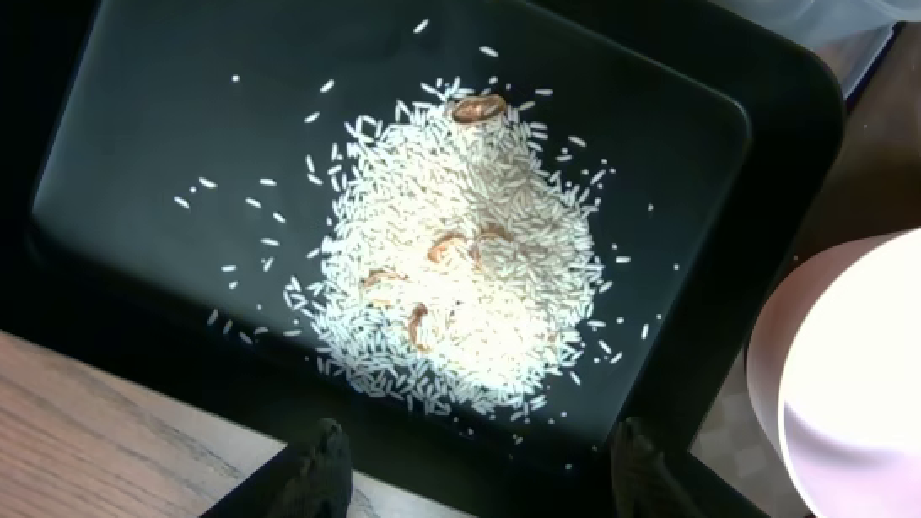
Operator: If I want the fingers aimed exactly at the black tray at (714, 118), how do I shift them without going forward?
Robot: right 93 millimeters, up 26 millimeters
Operator: Is the black tray at (714, 118) beyond where the jaws end up after a 200 millimeters advance along their pointing direction? (Y/N)
Robot: N
